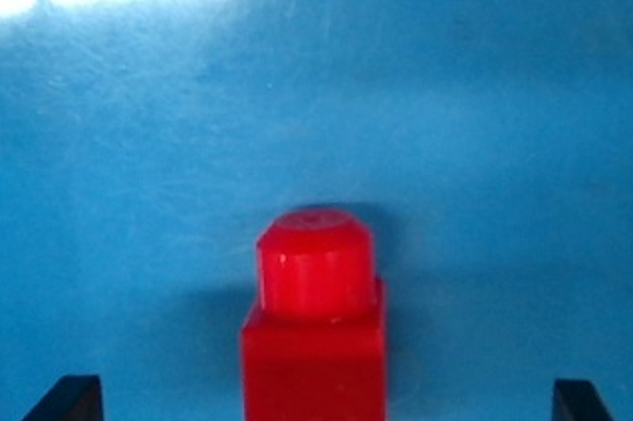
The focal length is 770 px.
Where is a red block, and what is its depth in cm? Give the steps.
Location: (314, 352)
Edge pixels: (241, 347), (385, 347)
Size in the image = 385 - 241 = 144 px
Actual size ≈ 3.1 cm
Depth = focal length × actual size / size in the image = 770 × 3.1 / 144 = 16.6 cm
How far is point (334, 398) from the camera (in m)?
0.165
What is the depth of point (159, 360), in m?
0.199
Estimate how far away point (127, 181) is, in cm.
19.0
